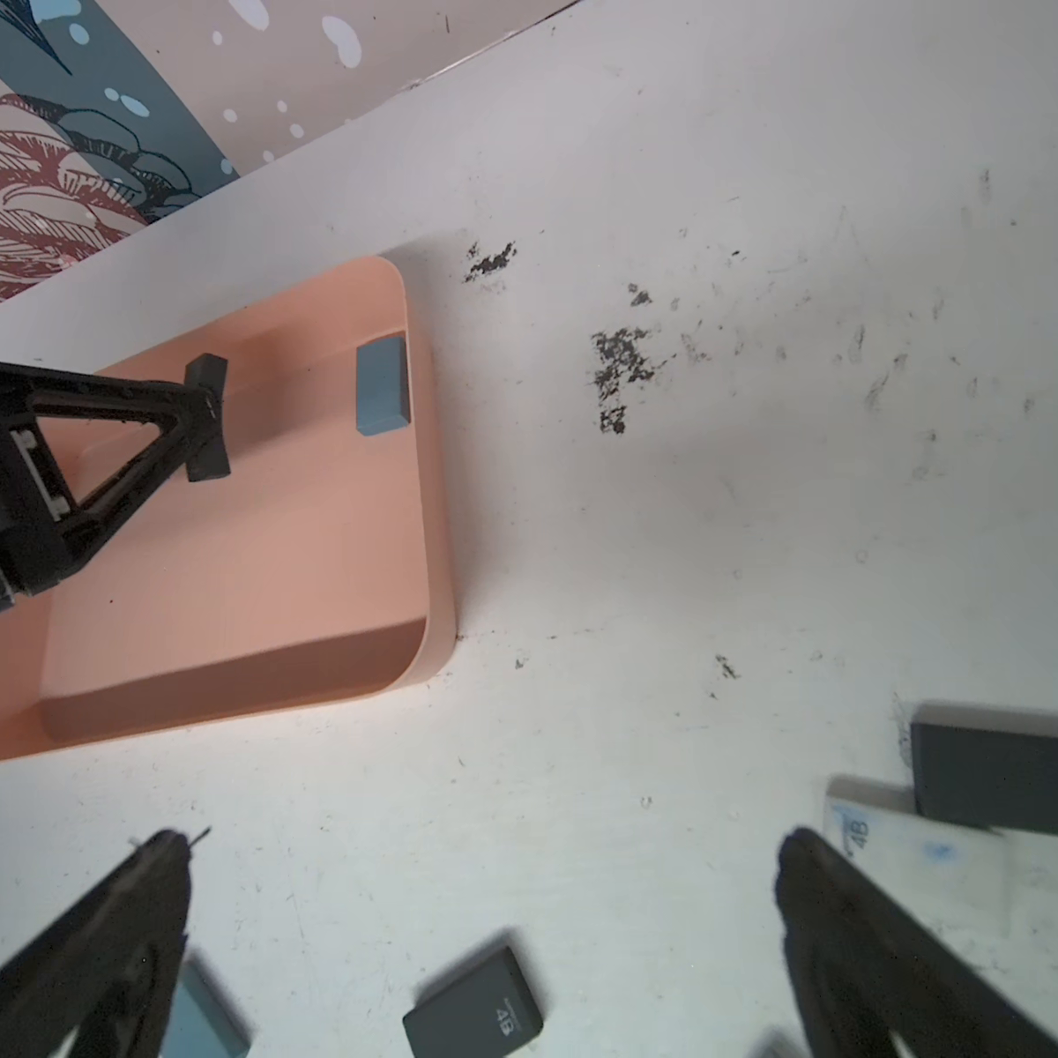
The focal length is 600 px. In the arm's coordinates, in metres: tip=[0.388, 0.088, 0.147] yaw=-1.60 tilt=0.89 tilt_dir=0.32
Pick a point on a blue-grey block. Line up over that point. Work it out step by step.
Blue-grey block: pixel (385, 398)
Where the gripper would land: (631, 809)
Error right in the picture ≈ -0.101 m
Error up in the picture ≈ 0.165 m
Picture right, in the arm's axes = (cos(yaw), sin(yaw)) = (cos(-1.60), sin(-1.60)) = (-0.029, -1.000)
Picture up, in the arm's axes = (-sin(yaw), cos(yaw)) = (1.000, -0.029)
Move = error right × picture right + error up × picture up = -0.101 × (-0.029, -1.000) + 0.165 × (1.000, -0.029) = (0.168, 0.096) m
Target = tip + move = (0.388, 0.088) + (0.168, 0.096) = (0.556, 0.184) m
Distance to move = √(0.168² + 0.096²) = 0.193 m
Lined up before the move (within 0.02 m)? 0.193 ≥ 0.02, so no
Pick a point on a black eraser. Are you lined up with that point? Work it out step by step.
Black eraser: pixel (1038, 784)
Where the gripper would land: (631, 809)
Error right in the picture ≈ 0.115 m
Error up in the picture ≈ 0.010 m
Picture right, in the arm's axes = (cos(yaw), sin(yaw)) = (cos(-1.60), sin(-1.60)) = (-0.029, -1.000)
Picture up, in the arm's axes = (-sin(yaw), cos(yaw)) = (1.000, -0.029)
Move = error right × picture right + error up × picture up = 0.115 × (-0.029, -1.000) + 0.010 × (1.000, -0.029) = (0.007, -0.115) m
Target = tip + move = (0.388, 0.088) + (0.007, -0.115) = (0.395, -0.027) m
Distance to move = √(0.007² + (-0.115)²) = 0.115 m
Lined up (within 0.02 m)? 0.115 ≥ 0.02, so no
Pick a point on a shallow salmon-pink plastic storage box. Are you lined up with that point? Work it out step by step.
Shallow salmon-pink plastic storage box: pixel (268, 592)
Where the gripper would land: (631, 809)
Error right in the picture ≈ -0.168 m
Error up in the picture ≈ 0.084 m
Picture right, in the arm's axes = (cos(yaw), sin(yaw)) = (cos(-1.60), sin(-1.60)) = (-0.029, -1.000)
Picture up, in the arm's axes = (-sin(yaw), cos(yaw)) = (1.000, -0.029)
Move = error right × picture right + error up × picture up = -0.168 × (-0.029, -1.000) + 0.084 × (1.000, -0.029) = (0.089, 0.166) m
Target = tip + move = (0.388, 0.088) + (0.089, 0.166) = (0.477, 0.254) m
Distance to move = √(0.089² + 0.166²) = 0.188 m
Lined up (within 0.02 m)? 0.188 ≥ 0.02, so no
